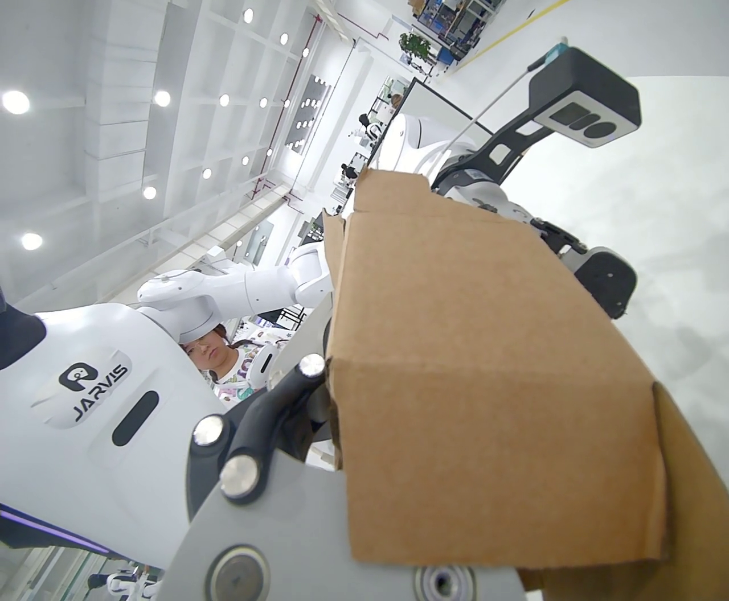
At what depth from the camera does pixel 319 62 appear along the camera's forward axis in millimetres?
5523

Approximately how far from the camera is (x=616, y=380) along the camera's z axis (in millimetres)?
62

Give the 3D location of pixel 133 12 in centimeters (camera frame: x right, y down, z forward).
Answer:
(-255.2, -303.1, 268.0)

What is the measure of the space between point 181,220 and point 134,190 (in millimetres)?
1144

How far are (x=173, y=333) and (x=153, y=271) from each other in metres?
5.74

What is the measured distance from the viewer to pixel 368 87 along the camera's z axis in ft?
17.22

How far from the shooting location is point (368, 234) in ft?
0.35

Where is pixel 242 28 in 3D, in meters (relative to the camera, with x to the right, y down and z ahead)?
(-1.848, -4.004, 4.027)

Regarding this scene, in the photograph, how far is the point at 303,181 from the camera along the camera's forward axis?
6.09m

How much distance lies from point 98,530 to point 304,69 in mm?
7279

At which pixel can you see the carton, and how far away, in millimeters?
[483, 369], 62 millimeters

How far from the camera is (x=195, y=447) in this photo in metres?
0.06

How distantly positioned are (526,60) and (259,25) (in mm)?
4616

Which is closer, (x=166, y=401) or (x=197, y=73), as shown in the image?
(x=166, y=401)

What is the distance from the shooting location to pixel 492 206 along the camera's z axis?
8.05 inches

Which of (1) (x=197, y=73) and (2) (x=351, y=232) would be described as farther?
(1) (x=197, y=73)

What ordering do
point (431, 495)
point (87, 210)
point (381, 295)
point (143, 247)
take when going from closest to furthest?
point (431, 495), point (381, 295), point (87, 210), point (143, 247)

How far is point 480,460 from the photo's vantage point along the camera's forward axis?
5.6 centimetres
